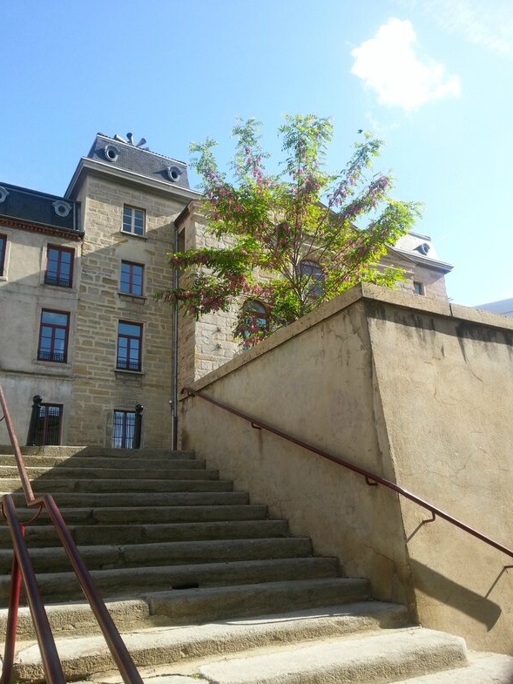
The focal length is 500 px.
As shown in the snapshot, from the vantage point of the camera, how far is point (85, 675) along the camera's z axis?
2395mm

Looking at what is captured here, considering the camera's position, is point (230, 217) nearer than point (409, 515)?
No

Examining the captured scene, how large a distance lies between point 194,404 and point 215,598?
385 centimetres

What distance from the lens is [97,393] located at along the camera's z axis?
15953 millimetres

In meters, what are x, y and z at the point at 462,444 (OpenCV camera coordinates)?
(1.65, 0.82, 4.03)

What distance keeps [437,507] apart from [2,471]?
3.89 m

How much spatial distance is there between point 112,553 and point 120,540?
0.39 metres

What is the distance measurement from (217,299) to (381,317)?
450cm

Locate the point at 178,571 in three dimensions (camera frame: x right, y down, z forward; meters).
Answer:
(-0.55, 1.60, 3.52)

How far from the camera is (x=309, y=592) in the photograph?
349 centimetres

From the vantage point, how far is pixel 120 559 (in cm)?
363

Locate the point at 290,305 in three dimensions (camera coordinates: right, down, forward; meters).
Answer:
(0.53, -0.57, 7.83)

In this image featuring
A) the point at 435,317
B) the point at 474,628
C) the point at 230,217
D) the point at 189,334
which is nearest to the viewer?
the point at 474,628

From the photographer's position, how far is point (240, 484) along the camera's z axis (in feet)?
17.8

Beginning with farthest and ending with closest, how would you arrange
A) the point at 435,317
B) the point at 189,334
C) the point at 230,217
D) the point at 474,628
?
1. the point at 189,334
2. the point at 230,217
3. the point at 435,317
4. the point at 474,628

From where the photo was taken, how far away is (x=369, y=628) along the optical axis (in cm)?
313

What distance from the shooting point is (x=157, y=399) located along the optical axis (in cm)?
1672

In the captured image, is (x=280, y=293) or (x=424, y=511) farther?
(x=280, y=293)

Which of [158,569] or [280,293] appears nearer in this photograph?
[158,569]

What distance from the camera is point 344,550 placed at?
3.97m

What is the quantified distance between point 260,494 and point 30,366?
12.4m

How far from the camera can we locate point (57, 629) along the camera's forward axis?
2.74m

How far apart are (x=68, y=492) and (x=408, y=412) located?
318 centimetres
